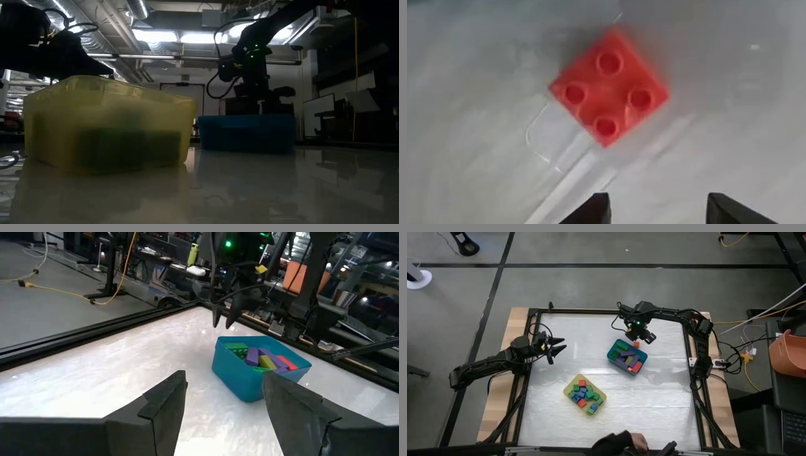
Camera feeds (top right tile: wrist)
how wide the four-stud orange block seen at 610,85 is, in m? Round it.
~0.03 m.
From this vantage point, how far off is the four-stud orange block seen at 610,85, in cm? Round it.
~13 cm.
